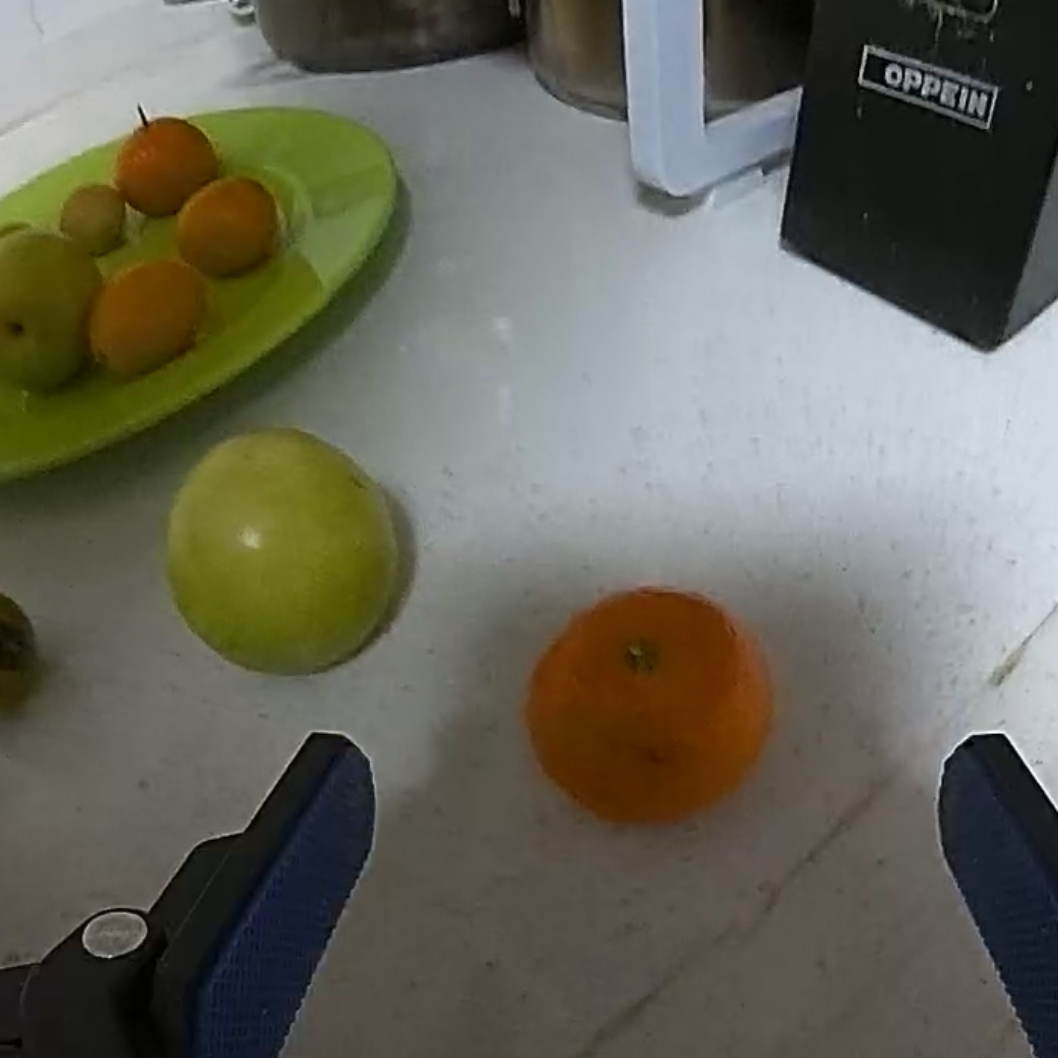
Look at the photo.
<question>If you guide a person facing the camera toward the black knife block at <1007, 5> by clock directions, with 12 straight ahead, is it closer to 3 o'clock or 9 o'clock?</question>
<answer>9 o'clock</answer>
<question>Would swinging the camera right bring the black knife block at <1007, 5> closer to the middle of the image?</question>
<answer>yes</answer>
<question>Moving the lime green plate at <338, 202> away from the photo's centre by pulling: which side is the puller on, left or right?</question>
<answer>left</answer>
